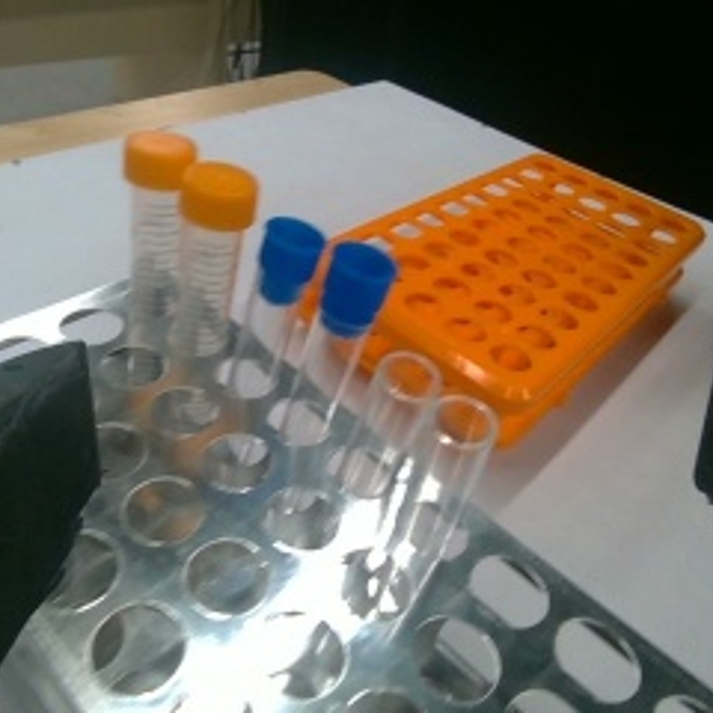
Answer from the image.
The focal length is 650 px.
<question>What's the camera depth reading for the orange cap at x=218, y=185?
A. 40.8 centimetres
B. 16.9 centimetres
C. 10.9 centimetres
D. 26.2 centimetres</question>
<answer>B</answer>
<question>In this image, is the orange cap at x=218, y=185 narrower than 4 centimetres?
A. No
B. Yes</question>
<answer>B</answer>
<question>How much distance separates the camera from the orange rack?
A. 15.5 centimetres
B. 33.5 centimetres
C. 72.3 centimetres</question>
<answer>B</answer>
